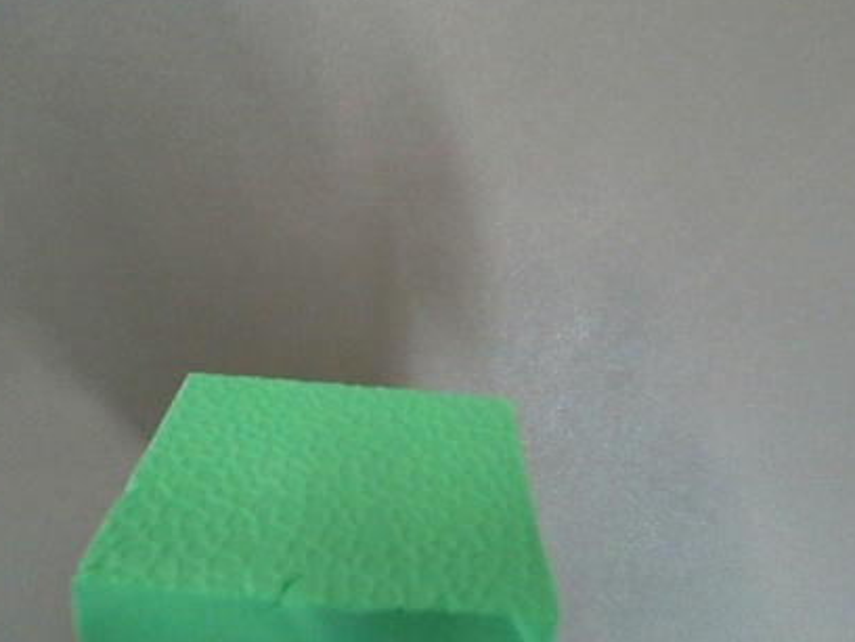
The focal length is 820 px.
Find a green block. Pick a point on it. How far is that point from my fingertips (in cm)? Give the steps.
Where the fingertips would meet: pixel (328, 639), depth: about 16.4 cm
Green block: pixel (315, 590), depth: about 9.8 cm
Ahead = object depth - fingertip depth = 9.8 - 16.4 = -6.6 cm
Right of the fingertips: about 0.3 cm
Down from the fingertips: about -3.1 cm
Total distance = sqrt(ahead^2 + right^2 + down^2) = sqrt((-6.6)^2 + 0.3^2 + (-3.1)^2) = 7.3 cm
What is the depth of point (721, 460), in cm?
20.8
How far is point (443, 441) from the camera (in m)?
0.132
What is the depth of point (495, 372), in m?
0.200
